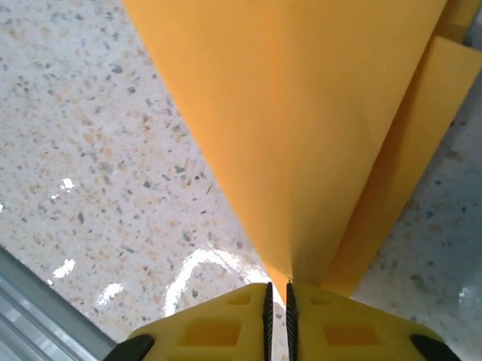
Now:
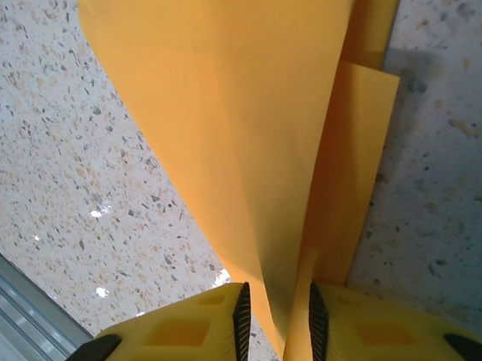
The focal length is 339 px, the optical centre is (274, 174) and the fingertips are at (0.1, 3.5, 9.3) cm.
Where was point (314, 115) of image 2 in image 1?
[391, 84]
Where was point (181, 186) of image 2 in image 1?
[214, 157]
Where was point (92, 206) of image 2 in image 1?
[99, 176]
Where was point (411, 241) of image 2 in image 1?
[477, 223]
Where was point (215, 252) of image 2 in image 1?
[245, 230]
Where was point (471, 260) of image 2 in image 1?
out of view
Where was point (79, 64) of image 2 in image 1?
[100, 13]
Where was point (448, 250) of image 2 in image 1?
out of view
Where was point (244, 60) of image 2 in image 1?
[316, 19]
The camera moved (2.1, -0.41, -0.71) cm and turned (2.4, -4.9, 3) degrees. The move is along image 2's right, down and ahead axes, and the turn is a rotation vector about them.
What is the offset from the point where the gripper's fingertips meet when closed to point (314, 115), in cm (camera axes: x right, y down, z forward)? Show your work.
Match in image 1: (391, 84)
Lens distortion: small
Without the rotation = (391, 84) rotated by (-2.4, 4.9, -3) degrees = (418, 89)
Disparity in x = 418 - 314 = 104 px
Pixels from centre = 418 - 274 = 144 px
Depth = (focal length * move right - pixels from centre * move ahead) / disparity = (339 * 2.1 - 144 * (-0.71)) / 104 = (711.9 - (-102.24)) / 104 = 814.14 / 104 = 7.8 cm
Right of the camera = (x - centre x) * depth / focal length = (314 - 274) * 7.8 / 339 = 0.9 cm
Down from the camera = (y - centre y) * depth / focal length = (115 - 174) * 7.8 / 339 = -1.4 cm
Offset = (right, down, depth) - fingertips = (0.9, -1.4, 7.8) - (0.1, 3.5, 9.3) = (0.8, -4.9, -1.5) cm
Between the fingers? no
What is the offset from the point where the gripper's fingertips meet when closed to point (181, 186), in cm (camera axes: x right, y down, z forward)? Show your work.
Match in image 1: (214, 157)
Lens distortion: small
Without the rotation = (214, 157) rotated by (-2.4, 4.9, -3) degrees = (243, 174)
Disparity in x = 243 - 181 = 62 px
Pixels from centre = 243 - 274 = -31 px
Depth = (focal length * move right - pixels from centre * move ahead) / disparity = (339 * 2.1 - (-31) * (-0.71)) / 62 = (711.9 - 22.01) / 62 = 689.89 / 62 = 11.1 cm
Right of the camera = (x - centre x) * depth / focal length = (181 - 274) * 11.1 / 339 = -3.0 cm
Down from the camera = (y - centre y) * depth / focal length = (186 - 174) * 11.1 / 339 = 0.4 cm
Offset = (right, down, depth) - fingertips = (-3.0, 0.4, 11.1) - (0.1, 3.5, 9.3) = (-3.1, -3.1, 1.8) cm
Between the fingers? no
